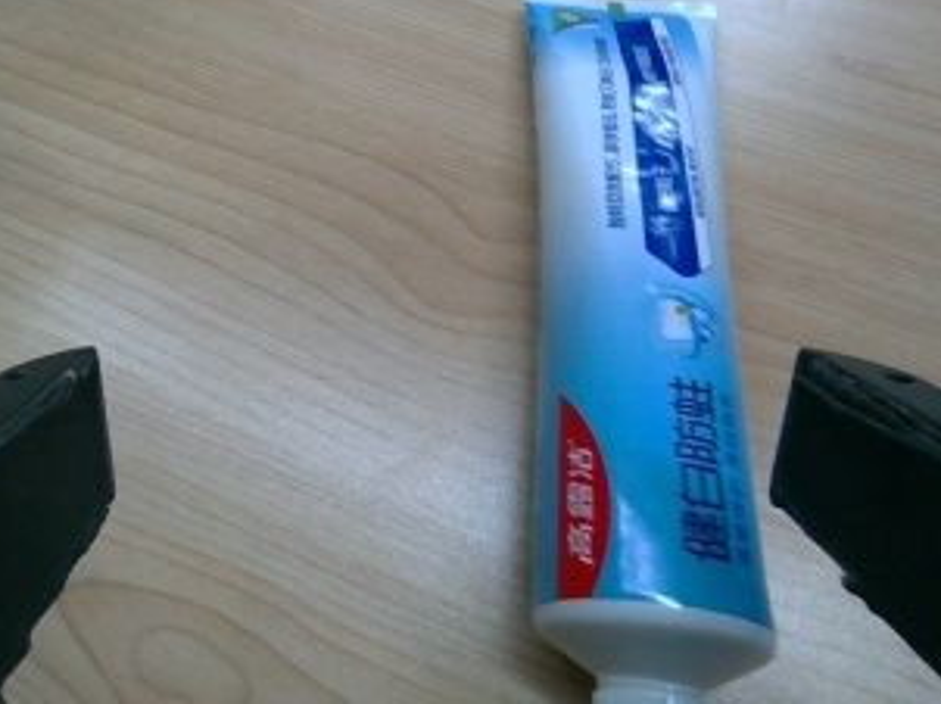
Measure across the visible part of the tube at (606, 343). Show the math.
Actual size ≈ 3.7 cm
Edges: (536, 345), (732, 342)
Size in the image = √((732 - 536)² + (345 - 342)²) = 196 px
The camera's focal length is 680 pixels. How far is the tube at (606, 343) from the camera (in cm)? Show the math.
Depth = focal length × actual size / size in the image = 680 × 3.7 / 196 = 12.8 cm
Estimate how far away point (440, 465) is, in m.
0.151
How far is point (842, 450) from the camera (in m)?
0.071
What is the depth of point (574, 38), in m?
0.191
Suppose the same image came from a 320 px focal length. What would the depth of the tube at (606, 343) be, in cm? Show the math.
Depth = focal length × actual size / size in the image = 320 × 3.7 / 196 = 6.0 cm
